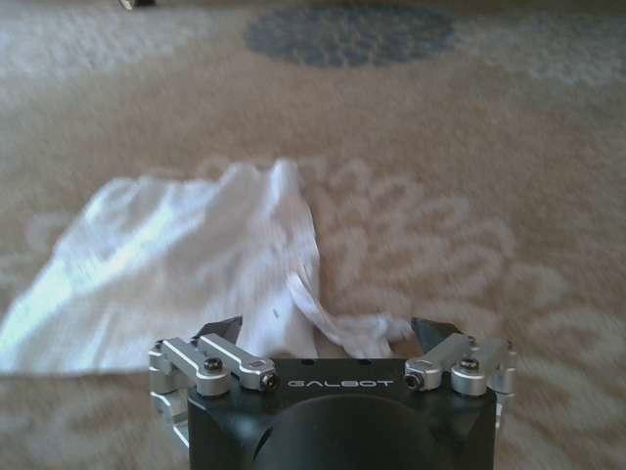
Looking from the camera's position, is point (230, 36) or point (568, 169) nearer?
point (568, 169)

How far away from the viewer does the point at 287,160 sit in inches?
13.89

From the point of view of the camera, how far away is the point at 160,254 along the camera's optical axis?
10.53 inches

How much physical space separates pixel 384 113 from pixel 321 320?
28.0 cm

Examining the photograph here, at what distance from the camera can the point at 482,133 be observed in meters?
0.385

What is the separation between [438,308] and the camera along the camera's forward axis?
24.0cm

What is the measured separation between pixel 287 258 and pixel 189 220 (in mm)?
86

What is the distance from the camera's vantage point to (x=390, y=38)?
591mm

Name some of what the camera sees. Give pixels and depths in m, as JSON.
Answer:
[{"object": "white paper", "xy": [175, 255], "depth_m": 0.266}]

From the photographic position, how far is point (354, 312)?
0.790 feet

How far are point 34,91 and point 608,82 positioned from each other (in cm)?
72.3

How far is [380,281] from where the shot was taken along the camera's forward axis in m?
0.256

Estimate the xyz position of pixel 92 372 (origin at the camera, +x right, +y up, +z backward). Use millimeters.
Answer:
(-126, -78, -219)

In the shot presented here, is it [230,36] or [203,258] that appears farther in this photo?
[230,36]

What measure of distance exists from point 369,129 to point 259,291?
0.756 feet

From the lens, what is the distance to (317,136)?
1.284 feet

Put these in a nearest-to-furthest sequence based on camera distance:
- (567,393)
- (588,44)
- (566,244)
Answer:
(567,393) < (566,244) < (588,44)

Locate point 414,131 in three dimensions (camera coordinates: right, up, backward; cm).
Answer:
(10.7, 10.9, -39.3)
